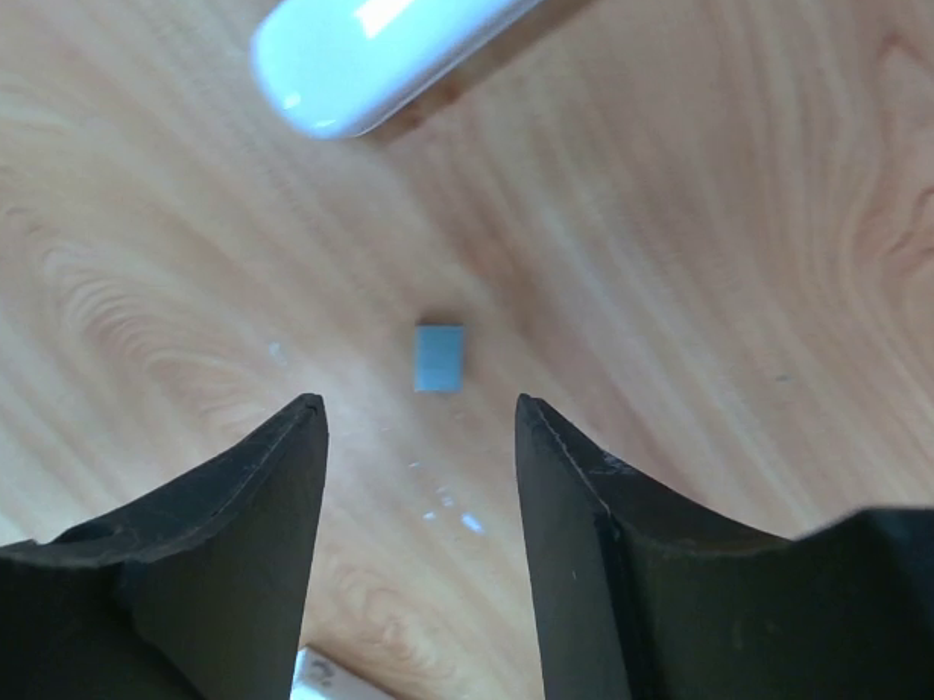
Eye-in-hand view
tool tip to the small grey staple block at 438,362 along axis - 2.8 cm
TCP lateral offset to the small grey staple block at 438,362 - right 1.1 cm
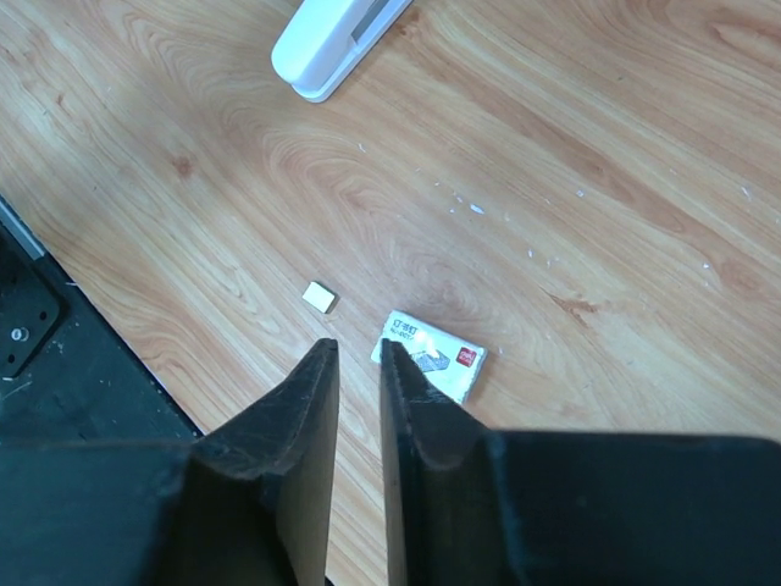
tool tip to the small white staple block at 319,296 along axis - 11.3 cm
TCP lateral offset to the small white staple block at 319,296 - left 1.8 cm
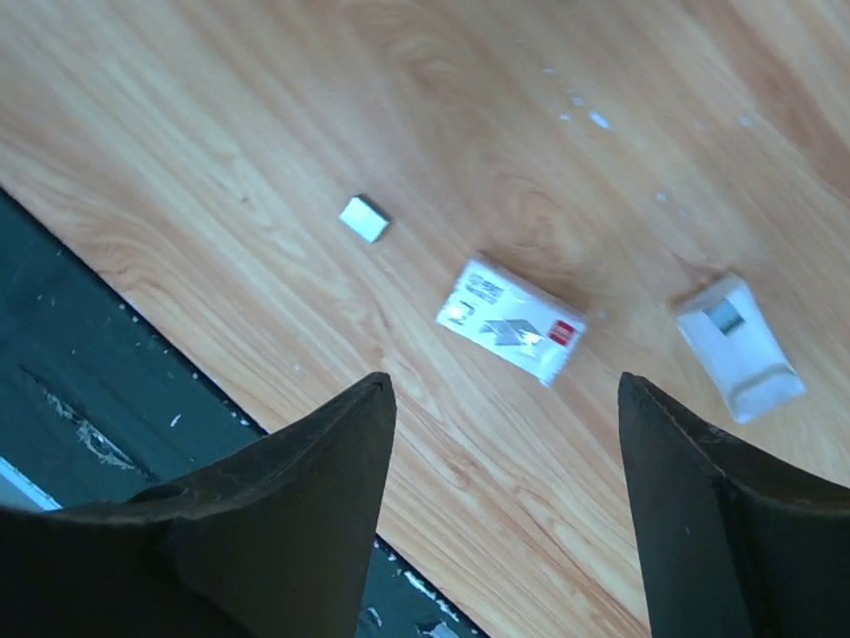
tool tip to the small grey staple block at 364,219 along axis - 9.9 cm
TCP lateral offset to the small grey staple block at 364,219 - left 5.3 cm
